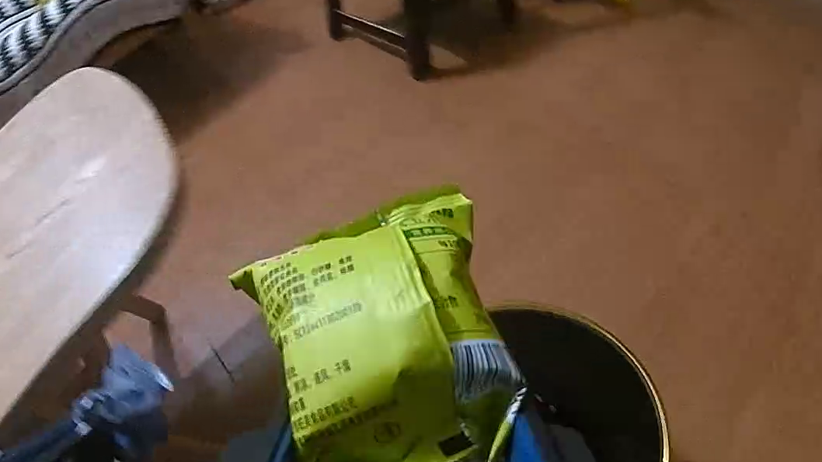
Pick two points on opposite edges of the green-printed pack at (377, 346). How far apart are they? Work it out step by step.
Physical size ≈ 4.6 cm
Opposite edges: (285, 372), (488, 315)
Size in pixels = √((488 - 285)² + (372 - 315)²) = 211 px
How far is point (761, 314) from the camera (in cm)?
58.0
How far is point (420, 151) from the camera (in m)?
0.889
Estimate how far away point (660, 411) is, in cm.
31.4
